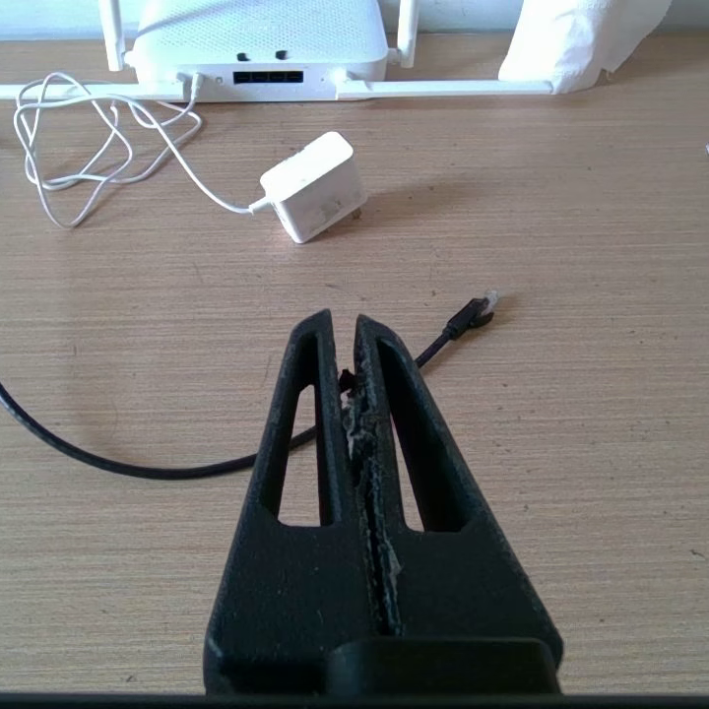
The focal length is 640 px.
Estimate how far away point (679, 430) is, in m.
0.336
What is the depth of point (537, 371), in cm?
35.2
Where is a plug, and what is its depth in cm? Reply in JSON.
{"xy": [311, 185], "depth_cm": 37.9}
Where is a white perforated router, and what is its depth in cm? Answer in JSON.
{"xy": [276, 50], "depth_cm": 50.5}
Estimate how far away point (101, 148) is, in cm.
47.2
